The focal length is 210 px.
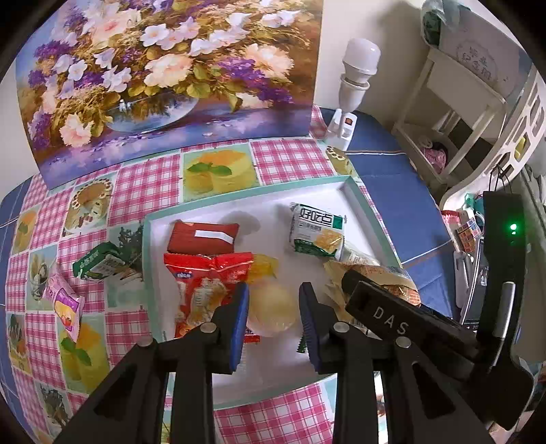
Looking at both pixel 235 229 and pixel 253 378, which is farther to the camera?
pixel 235 229

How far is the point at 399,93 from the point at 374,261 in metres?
0.49

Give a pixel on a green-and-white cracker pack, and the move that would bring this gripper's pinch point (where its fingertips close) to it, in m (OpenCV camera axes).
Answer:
(317,232), offset (0.053, -0.038, 0.110)

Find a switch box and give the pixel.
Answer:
[344,124]

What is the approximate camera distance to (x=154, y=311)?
18.4 cm

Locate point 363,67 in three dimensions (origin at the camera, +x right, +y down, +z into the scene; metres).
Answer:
(0.100, -0.183, 0.158)

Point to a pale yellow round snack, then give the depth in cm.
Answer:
[271, 309], 11.3 cm

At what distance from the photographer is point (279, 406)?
172mm

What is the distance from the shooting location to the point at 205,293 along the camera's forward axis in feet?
0.44

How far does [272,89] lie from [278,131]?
8.2cm

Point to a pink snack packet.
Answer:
[65,302]

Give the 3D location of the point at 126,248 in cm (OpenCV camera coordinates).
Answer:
(-19.8, 1.8, 23.4)

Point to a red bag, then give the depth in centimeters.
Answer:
[204, 286], 13.7 centimeters

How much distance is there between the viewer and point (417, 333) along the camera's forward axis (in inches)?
2.67

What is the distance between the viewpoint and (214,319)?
0.09m

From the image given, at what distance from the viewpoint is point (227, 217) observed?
10.49 inches

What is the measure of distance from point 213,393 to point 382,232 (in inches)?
11.14

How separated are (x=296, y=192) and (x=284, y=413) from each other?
0.924 ft

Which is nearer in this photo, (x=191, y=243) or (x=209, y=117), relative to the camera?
(x=191, y=243)

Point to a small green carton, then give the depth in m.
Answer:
(99, 265), 0.183 m

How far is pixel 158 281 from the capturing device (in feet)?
0.72

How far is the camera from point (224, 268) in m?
0.15

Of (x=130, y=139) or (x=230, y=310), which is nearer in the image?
(x=230, y=310)
